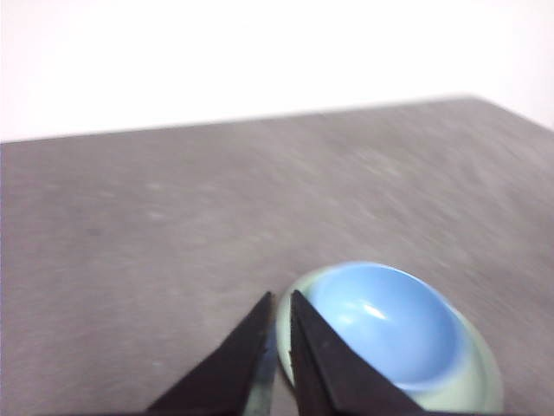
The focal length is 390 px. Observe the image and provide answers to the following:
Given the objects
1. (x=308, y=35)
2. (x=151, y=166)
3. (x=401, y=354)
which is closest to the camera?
(x=401, y=354)

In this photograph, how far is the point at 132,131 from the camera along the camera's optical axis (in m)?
0.717

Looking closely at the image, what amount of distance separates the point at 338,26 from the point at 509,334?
24.92 inches

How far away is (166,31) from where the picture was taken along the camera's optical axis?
2.126ft

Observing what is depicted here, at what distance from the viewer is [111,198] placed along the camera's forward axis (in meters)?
0.546

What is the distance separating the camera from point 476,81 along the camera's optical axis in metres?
1.065

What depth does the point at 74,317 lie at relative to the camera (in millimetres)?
385

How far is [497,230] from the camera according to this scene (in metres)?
0.597

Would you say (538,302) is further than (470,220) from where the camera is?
No

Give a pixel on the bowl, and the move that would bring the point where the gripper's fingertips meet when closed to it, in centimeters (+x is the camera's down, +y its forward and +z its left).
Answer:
[385,323], offset (9.0, 28.5, -10.5)

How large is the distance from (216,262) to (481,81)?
0.956 m

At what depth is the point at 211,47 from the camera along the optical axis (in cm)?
69.7

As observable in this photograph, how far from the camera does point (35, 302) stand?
39.3 cm

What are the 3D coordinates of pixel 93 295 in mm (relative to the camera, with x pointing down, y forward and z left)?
(90, 409, 197)

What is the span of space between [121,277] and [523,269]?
506 mm

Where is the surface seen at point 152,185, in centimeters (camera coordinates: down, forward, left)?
(-3.5, 58.7, 19.5)

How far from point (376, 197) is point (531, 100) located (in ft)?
2.768

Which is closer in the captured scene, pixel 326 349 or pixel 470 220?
pixel 326 349
